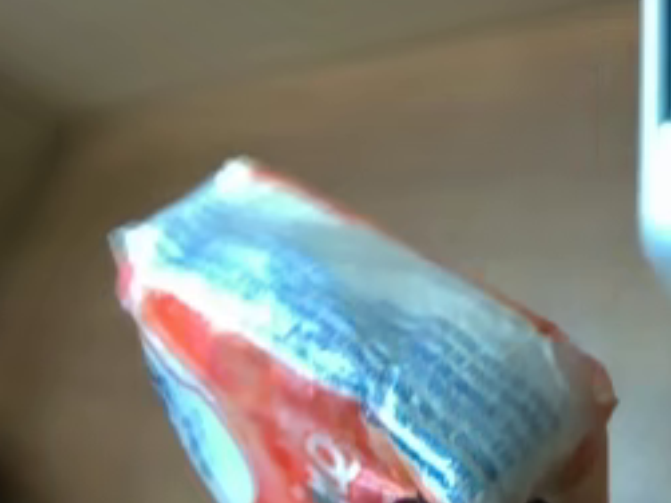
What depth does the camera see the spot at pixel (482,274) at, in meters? 0.396 meters.
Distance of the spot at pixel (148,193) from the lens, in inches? About 28.0 inches.
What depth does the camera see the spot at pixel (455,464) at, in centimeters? About 8.5 centimeters from the camera.
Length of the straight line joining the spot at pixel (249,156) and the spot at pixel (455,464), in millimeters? It comes to 538 millimeters.
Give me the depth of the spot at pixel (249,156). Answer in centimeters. That's 61.2 centimeters.
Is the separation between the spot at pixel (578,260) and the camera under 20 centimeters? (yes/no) No.
